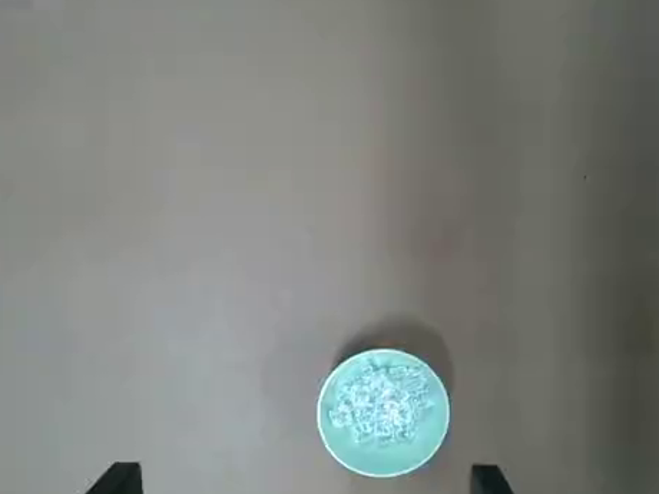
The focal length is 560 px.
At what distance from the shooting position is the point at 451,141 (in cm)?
60.0

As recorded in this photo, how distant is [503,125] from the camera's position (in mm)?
599

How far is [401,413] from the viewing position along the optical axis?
1.908ft

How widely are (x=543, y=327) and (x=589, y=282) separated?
0.069 meters

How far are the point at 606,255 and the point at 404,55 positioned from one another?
30.6cm

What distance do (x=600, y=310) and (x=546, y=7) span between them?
32.7 centimetres

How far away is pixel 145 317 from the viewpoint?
608 millimetres

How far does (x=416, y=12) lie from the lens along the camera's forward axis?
600 mm

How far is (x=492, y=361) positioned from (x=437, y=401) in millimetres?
81

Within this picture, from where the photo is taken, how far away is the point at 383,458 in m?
0.573

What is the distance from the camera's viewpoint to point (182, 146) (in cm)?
60.5

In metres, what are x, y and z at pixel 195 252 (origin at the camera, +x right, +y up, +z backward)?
(-0.145, -0.007, -0.606)

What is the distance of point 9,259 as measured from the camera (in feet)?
1.999

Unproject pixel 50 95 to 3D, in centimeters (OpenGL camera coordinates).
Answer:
(-29.6, 16.1, -60.7)

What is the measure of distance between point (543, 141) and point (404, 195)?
15.9 cm

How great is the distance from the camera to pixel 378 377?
1.927 ft

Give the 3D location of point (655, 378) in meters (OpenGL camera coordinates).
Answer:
(0.361, -0.146, -0.595)

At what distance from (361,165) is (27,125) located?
14.13 inches
